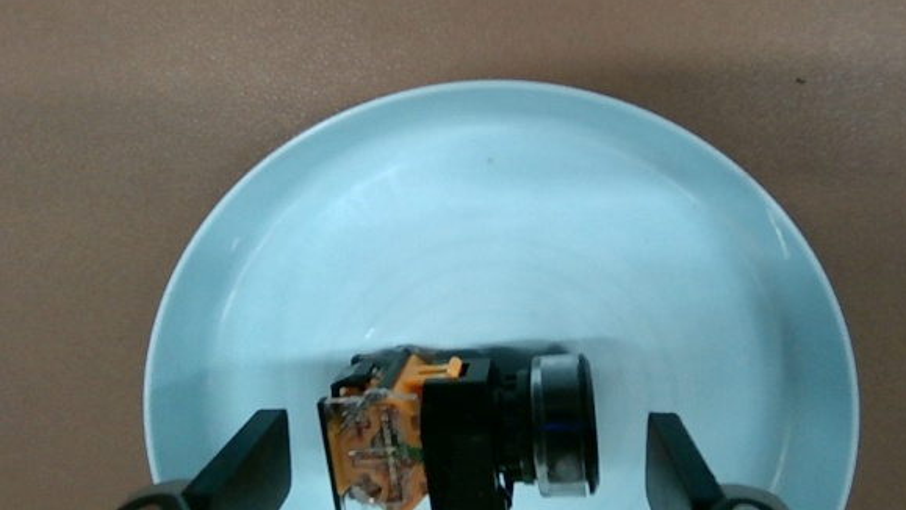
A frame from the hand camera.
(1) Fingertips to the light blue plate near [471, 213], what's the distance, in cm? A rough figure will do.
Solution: 6 cm.
